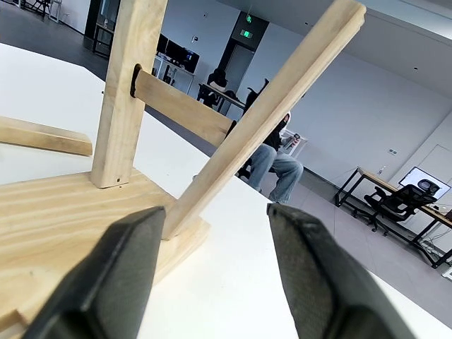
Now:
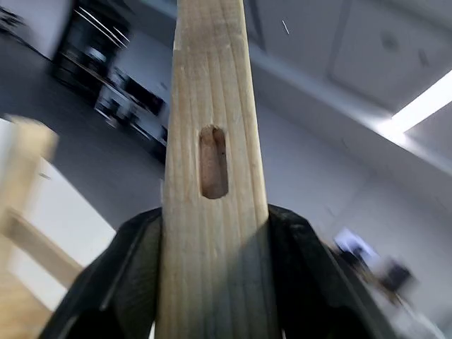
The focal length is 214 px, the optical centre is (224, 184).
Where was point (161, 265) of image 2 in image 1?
on the gripper
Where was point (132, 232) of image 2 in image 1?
on the gripper
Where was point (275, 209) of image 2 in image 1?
on the gripper
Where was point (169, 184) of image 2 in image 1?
moved
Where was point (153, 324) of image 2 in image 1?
on the gripper
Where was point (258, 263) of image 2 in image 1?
moved
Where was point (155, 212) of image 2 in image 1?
on the gripper
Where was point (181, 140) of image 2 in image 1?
moved
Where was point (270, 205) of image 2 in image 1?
on the gripper
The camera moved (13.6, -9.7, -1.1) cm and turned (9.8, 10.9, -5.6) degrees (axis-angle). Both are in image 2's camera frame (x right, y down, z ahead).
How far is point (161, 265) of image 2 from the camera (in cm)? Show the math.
In image 1: it moves with the camera, so can't triangulate
Depth by eye: about 7.3 cm
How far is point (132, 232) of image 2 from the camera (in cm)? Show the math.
In image 1: it moves with the camera, so can't triangulate
Depth by eye: about 6.8 cm
